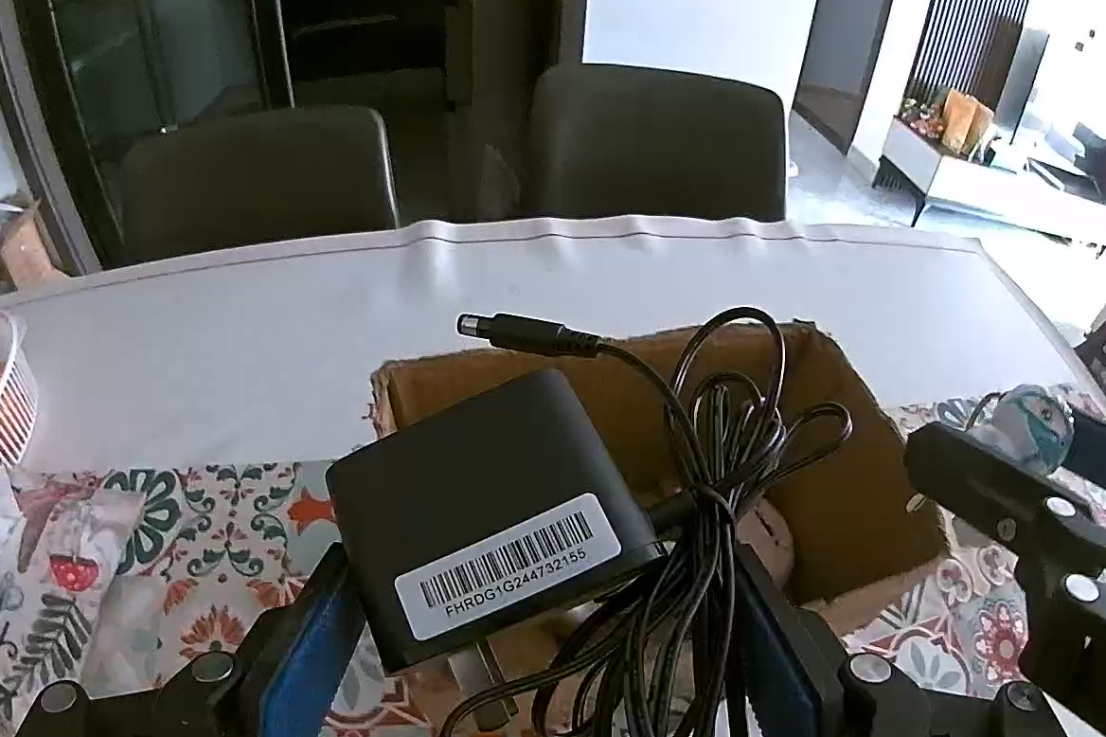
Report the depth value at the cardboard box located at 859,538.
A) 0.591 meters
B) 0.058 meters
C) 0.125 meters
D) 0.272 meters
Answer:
D
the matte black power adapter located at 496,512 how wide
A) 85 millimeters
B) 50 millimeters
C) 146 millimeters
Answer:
B
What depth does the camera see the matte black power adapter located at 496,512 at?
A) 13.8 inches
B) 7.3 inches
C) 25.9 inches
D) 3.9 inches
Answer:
D
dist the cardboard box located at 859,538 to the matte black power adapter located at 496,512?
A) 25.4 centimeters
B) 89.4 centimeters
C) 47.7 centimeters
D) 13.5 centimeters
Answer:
A
